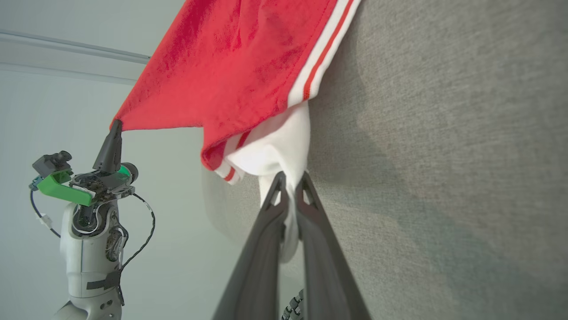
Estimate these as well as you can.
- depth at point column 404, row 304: 11.7 cm
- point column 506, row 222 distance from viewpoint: 7.7 cm
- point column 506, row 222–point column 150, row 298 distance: 103.7 cm
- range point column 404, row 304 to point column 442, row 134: 9.4 cm
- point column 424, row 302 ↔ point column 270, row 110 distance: 13.2 cm
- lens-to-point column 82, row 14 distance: 69.3 cm
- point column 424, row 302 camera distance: 10.8 cm
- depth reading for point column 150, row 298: 78.9 cm
